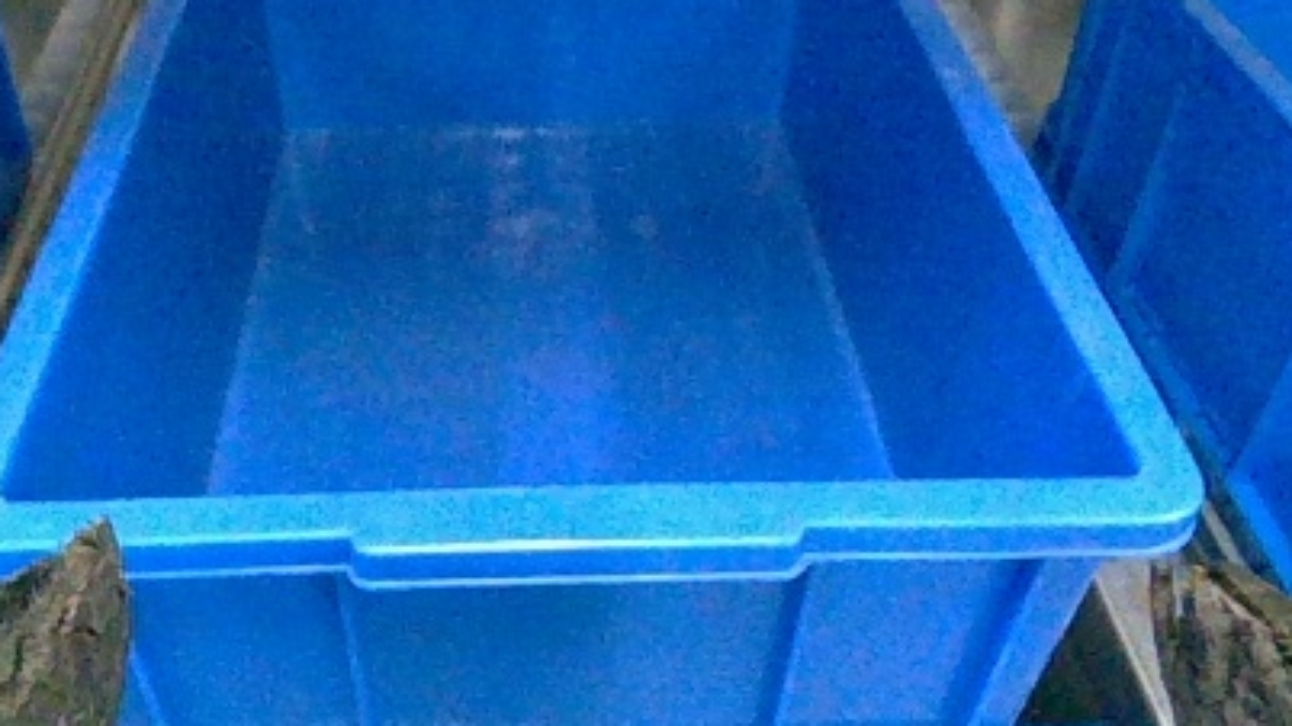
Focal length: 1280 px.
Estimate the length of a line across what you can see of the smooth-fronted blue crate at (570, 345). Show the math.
True span ≈ 34.9 cm
Edges: (7, 339), (1109, 318)
Span in pixels = √((1109 − 7)² + (339 − 318)²) = 1102 px
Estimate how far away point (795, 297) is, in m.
0.684
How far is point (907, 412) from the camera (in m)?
0.562
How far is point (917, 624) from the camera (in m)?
0.393
